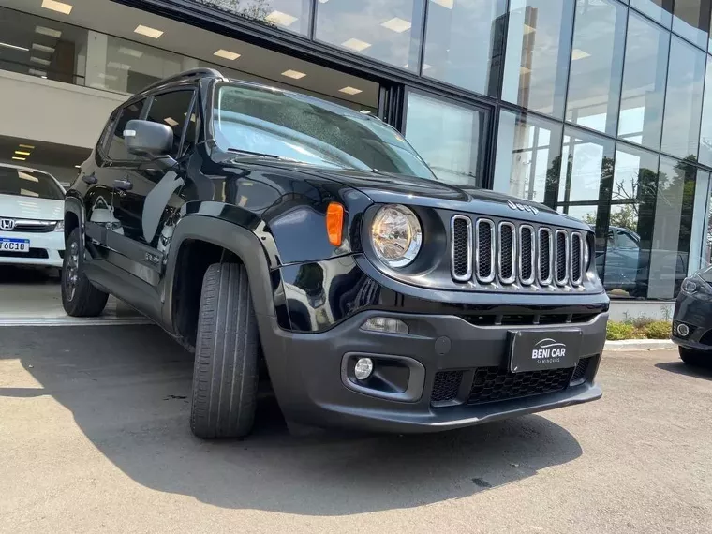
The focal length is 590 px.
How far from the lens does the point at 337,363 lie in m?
2.17

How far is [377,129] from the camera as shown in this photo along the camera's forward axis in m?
4.07

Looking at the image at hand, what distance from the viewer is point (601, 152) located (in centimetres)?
1012

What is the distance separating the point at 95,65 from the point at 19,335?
34.7 feet

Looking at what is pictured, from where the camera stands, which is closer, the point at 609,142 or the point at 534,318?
the point at 534,318

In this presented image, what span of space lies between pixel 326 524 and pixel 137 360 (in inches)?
94.5

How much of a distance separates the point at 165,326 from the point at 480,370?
164 cm

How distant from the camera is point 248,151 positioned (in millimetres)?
2996

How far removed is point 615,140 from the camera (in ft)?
33.7

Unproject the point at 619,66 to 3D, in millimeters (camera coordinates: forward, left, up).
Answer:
(10195, -4591, 3482)

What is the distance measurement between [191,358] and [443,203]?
253 centimetres

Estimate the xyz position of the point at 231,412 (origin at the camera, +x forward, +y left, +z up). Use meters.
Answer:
(2.54, 0.54, -0.63)

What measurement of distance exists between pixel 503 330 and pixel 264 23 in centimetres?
500

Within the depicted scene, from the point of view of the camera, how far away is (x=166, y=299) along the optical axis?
2.94 meters

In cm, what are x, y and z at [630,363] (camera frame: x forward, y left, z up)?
(584, -274, -97)

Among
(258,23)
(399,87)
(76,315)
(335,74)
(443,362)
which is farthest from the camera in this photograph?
(335,74)

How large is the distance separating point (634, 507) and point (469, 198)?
1449 mm

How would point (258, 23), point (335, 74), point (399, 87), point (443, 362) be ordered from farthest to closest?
point (335, 74) > point (399, 87) > point (258, 23) > point (443, 362)

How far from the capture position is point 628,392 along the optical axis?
449 centimetres

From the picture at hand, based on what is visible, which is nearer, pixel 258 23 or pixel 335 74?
pixel 258 23

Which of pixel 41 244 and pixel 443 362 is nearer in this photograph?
pixel 443 362

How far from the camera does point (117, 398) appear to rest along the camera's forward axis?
3.22 meters

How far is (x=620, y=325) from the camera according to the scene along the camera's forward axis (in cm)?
780
